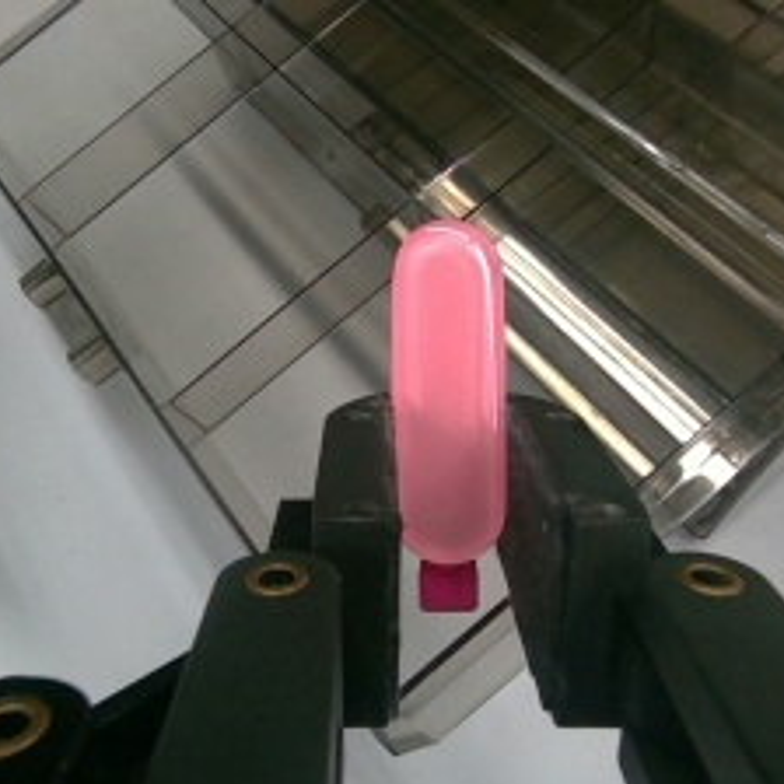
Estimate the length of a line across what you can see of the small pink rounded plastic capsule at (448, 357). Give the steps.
Real span ≈ 4.6 cm
Opposite edges: (448, 222), (448, 610)
Span in pixels = 610 - 222 = 388 px
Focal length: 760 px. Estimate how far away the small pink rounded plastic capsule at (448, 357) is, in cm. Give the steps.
Distance = focal length · real span / span in pixels = 760 · 4.6 / 388 = 9.0 cm
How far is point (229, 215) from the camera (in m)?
0.274
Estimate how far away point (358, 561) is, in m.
0.077
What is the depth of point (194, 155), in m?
0.288
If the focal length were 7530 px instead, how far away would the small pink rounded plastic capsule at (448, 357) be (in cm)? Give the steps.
Distance = focal length · real span / span in pixels = 7530 · 4.6 / 388 = 89.3 cm
